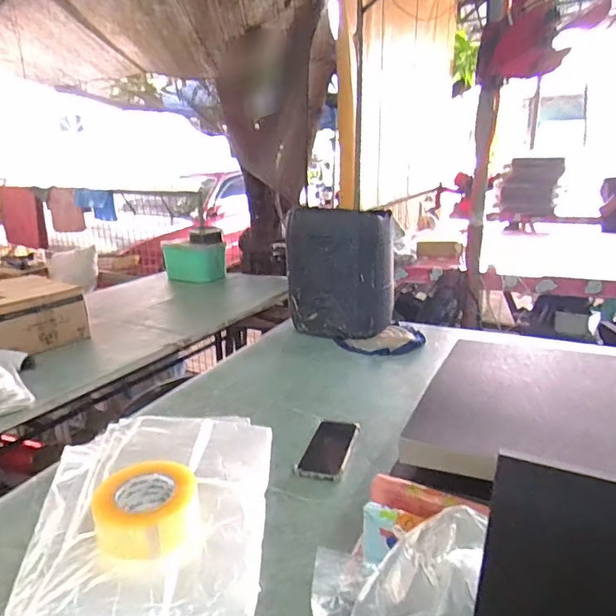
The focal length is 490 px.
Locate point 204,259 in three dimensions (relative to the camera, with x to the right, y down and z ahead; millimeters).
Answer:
(-566, -264, 2675)

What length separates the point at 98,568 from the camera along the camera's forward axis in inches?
23.47

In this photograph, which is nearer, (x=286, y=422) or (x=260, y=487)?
(x=260, y=487)

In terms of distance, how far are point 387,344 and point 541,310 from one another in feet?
4.888

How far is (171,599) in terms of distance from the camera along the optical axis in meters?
0.563

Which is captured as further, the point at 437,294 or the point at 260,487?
the point at 437,294

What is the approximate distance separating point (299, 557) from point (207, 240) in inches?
93.65

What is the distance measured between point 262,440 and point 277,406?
7.29 inches

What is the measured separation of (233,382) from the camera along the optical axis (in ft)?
3.852

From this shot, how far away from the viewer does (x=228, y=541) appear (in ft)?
2.113

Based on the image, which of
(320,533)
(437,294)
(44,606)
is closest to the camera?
(44,606)

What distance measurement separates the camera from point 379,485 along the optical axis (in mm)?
635

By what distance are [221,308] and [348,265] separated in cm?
151.5

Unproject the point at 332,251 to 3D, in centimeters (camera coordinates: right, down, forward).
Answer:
(6.7, -15.5, 134.0)

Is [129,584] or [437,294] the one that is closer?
[129,584]

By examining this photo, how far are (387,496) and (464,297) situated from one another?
183.7cm

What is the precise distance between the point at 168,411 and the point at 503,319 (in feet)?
6.985

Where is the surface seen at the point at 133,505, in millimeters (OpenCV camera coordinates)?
(-246, 279, 694)

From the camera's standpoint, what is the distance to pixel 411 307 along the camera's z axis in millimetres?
2138

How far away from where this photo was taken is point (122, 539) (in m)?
0.614

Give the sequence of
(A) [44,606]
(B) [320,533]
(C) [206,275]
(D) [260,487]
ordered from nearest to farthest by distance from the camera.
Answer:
(A) [44,606]
(B) [320,533]
(D) [260,487]
(C) [206,275]

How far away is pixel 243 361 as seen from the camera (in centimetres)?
129.2

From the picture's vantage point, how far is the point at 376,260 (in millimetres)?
1348
